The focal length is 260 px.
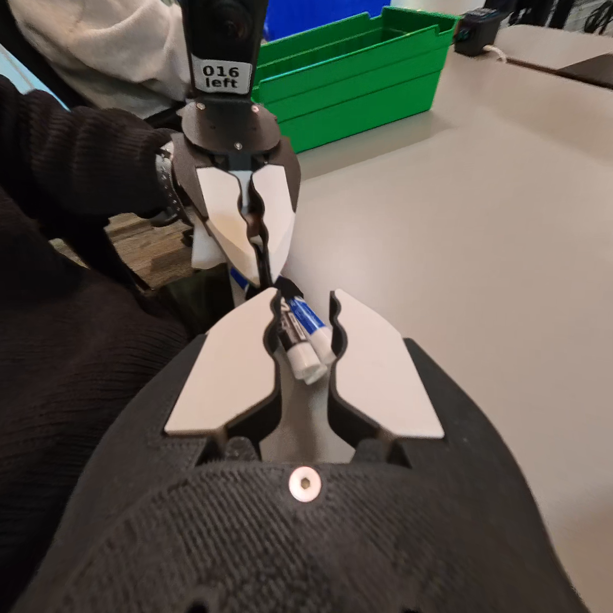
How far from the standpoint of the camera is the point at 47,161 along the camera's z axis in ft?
0.864

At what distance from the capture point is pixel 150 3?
567 mm

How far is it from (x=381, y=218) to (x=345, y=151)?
17.2 cm

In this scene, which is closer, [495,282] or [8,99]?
[495,282]

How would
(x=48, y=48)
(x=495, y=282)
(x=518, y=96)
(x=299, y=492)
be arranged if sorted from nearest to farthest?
(x=299, y=492) → (x=495, y=282) → (x=518, y=96) → (x=48, y=48)

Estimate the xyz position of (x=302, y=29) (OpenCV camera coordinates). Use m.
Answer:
(-0.009, -0.621, 0.576)

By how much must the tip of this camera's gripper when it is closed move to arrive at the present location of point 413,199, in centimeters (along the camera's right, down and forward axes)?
(12.6, -12.0, 15.8)

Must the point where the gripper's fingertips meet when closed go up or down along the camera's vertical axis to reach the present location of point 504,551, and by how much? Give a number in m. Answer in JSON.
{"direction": "down", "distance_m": 0.048}

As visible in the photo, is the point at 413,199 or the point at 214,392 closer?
the point at 214,392

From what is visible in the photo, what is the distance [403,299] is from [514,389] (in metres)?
0.098

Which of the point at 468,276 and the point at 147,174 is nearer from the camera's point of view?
the point at 468,276

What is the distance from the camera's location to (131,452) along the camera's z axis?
0.059 metres

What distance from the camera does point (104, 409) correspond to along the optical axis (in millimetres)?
179

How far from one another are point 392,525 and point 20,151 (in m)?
0.424

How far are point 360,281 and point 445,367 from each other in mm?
103

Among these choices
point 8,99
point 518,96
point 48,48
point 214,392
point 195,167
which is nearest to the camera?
point 214,392

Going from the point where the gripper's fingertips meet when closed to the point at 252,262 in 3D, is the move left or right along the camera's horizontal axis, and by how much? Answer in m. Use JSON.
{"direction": "left", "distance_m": 0.037}

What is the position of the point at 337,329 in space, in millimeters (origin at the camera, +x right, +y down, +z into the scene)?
(12, 9, 101)

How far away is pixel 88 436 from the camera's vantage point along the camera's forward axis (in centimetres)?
16.9

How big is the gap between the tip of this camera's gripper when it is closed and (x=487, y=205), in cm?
25.6

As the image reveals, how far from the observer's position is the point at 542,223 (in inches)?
9.83

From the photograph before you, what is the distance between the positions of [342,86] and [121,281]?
1.450 feet

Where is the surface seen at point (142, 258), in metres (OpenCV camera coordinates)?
(-0.950, -0.279, 1.494)

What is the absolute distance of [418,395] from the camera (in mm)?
74

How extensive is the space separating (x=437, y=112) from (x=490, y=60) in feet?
0.784

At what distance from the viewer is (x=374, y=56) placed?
33.8 cm

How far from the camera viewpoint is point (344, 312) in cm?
11.0
